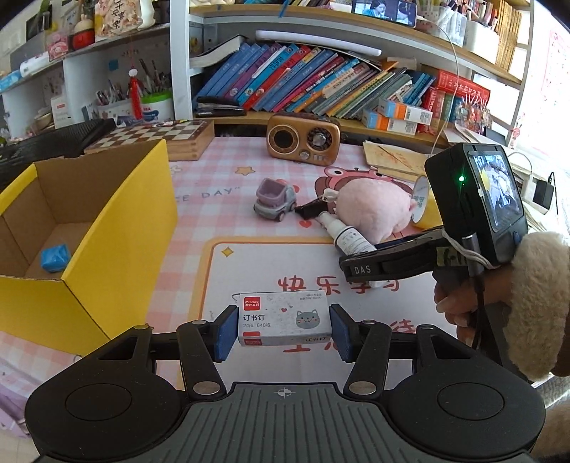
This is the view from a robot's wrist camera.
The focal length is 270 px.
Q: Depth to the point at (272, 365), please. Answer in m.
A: Around 0.211 m.
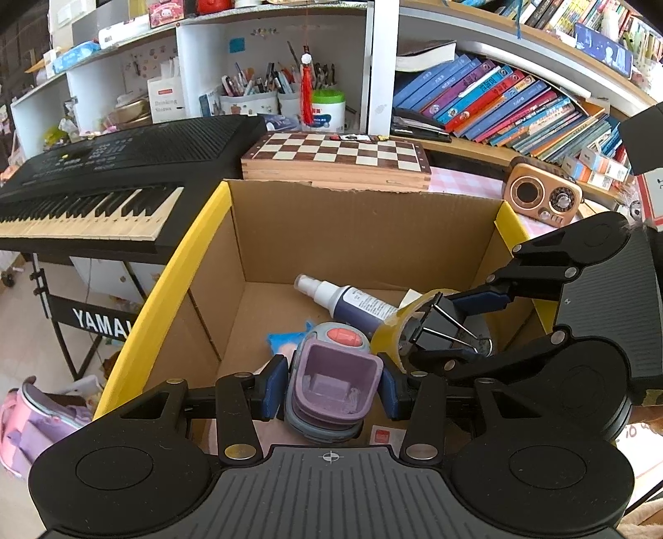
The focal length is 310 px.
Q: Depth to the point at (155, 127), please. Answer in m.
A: Around 0.533 m.
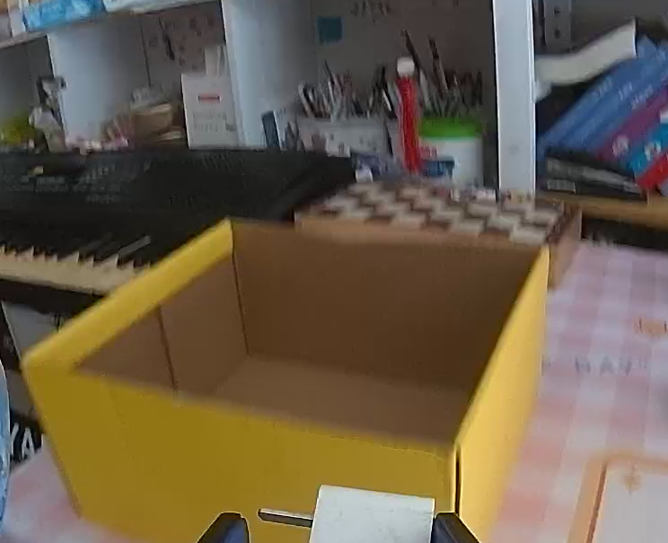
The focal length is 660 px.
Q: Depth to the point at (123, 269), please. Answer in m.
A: Around 0.728 m.
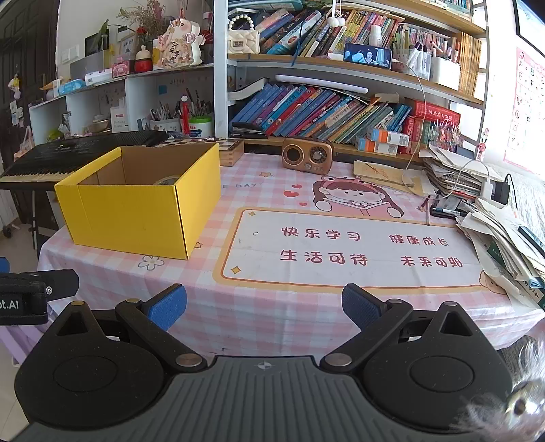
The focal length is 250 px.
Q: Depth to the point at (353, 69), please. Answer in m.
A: Around 0.664 m.
